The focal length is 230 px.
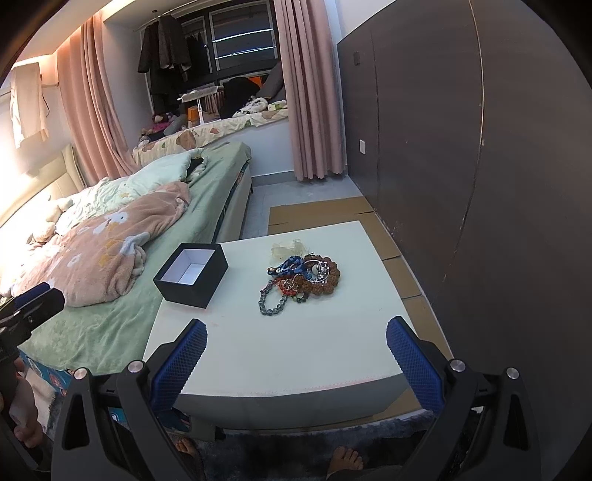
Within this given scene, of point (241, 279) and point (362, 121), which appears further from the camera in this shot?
point (362, 121)

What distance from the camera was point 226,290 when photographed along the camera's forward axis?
415 mm

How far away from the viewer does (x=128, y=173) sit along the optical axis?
1.628 m

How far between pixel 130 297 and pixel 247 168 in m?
1.461

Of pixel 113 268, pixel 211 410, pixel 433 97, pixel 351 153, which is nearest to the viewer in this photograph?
pixel 211 410

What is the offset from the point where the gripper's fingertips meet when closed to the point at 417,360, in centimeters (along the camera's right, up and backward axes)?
(4.8, -0.7, 5.4)

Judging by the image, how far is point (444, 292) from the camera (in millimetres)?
701

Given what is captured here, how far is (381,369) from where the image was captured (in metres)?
0.256

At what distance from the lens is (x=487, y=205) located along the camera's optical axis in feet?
1.425

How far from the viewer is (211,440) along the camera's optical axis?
0.424m

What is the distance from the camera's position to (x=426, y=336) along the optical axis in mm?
703

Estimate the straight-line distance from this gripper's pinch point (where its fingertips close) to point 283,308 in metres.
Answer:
0.245

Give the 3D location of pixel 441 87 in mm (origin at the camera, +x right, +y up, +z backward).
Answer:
(462, 524, -459)

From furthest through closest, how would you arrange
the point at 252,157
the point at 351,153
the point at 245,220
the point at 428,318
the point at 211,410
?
the point at 252,157 → the point at 351,153 → the point at 245,220 → the point at 428,318 → the point at 211,410

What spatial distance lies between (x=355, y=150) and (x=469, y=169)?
3.865 feet

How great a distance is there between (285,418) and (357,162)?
1627 millimetres

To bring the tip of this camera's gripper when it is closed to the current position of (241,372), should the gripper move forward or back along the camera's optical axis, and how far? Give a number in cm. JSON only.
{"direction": "forward", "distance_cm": 15.2}

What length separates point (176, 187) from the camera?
2.544ft

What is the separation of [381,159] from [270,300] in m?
1.078

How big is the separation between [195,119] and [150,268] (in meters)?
1.750

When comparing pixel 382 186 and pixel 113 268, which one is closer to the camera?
pixel 113 268

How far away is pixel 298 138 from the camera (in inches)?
62.49

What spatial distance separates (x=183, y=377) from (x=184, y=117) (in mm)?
2744

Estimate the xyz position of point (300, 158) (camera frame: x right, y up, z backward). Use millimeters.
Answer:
(41, 754, -1690)

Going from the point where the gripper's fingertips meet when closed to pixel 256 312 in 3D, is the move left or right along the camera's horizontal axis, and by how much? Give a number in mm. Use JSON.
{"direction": "left", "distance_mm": 67}

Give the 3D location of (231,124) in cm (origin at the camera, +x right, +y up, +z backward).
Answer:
(-53.1, 106.5, -160.7)
